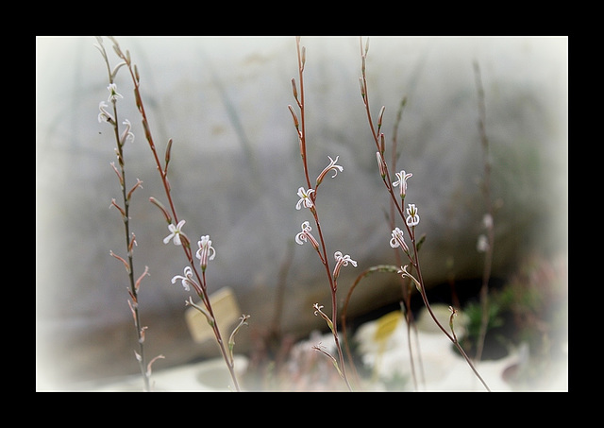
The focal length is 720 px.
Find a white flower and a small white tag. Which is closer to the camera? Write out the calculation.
White flower: pixel (205, 251), depth ~ 26.6 cm
Small white tag: pixel (221, 316), depth ~ 37.2 cm
Compare the depths: 26.6 < 37.2
Answer: white flower
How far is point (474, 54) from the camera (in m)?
0.459
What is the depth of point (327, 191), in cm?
50.2
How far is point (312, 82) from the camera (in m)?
0.481
